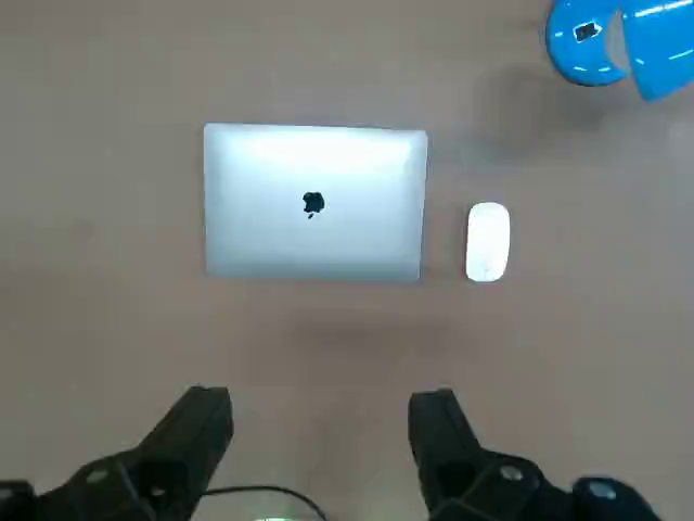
approx. length of the white mouse (cm) = 11.3
gripper opening for the white mouse (cm) = 5.9
the white mouse depth (from camera) (cm) = 58.5
